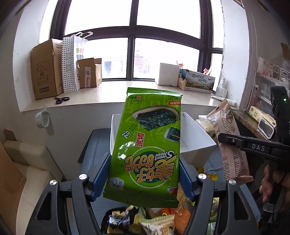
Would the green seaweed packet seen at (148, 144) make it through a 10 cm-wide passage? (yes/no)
yes
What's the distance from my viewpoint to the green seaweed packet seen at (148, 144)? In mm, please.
110 mm
